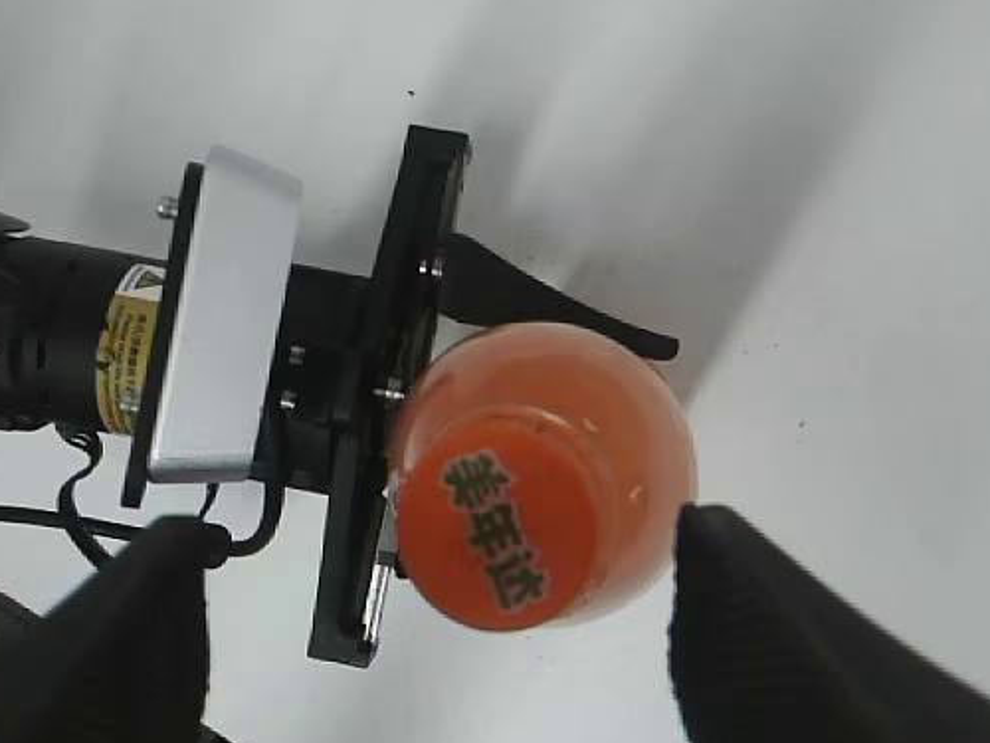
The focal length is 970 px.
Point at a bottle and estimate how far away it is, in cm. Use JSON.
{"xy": [541, 458], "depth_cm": 13.0}
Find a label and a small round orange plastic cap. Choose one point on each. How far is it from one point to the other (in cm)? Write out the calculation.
Label: pixel (123, 347), depth ≈ 27.4 cm
Small round orange plastic cap: pixel (497, 508), depth ≈ 13.1 cm
Gap across the image ≈ 10.2 cm
Depth gap = 27.4 − 13.1 = 14.3 cm
Distance = √(gap across the image² + depth gap²) = √(10.2² + 14.3²) = 17.6 cm
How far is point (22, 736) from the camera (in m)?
0.07
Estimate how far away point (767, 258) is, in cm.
34.5
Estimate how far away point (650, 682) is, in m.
0.36
